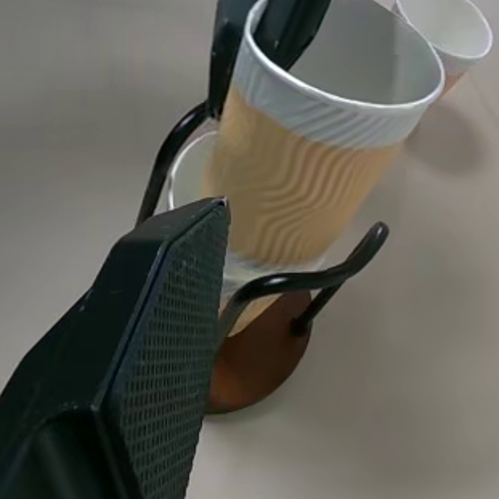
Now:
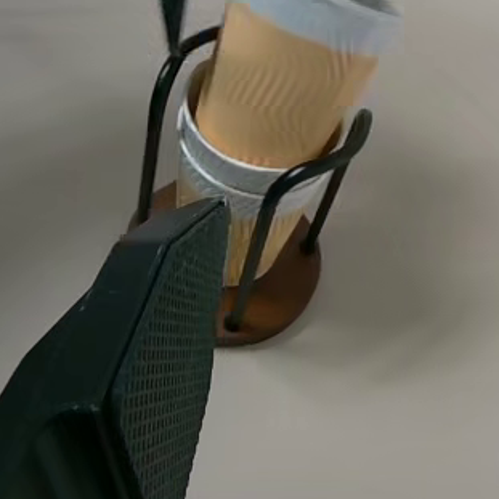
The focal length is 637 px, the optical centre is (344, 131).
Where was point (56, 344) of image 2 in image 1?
on the gripper
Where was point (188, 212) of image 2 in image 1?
on the gripper
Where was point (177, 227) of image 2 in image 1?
on the gripper
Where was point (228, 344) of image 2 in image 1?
hidden
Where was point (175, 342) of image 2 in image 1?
on the gripper
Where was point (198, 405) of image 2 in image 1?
on the gripper
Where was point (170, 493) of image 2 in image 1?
on the gripper
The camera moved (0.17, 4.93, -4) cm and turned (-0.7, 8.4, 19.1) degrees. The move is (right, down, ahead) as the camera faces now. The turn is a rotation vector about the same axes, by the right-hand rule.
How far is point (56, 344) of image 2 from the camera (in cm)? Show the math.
Same point in image 1: it moves with the camera, so can't triangulate
Depth ≈ 6.5 cm
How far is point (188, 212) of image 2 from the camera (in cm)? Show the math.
Same point in image 1: it moves with the camera, so can't triangulate
Depth ≈ 9.5 cm
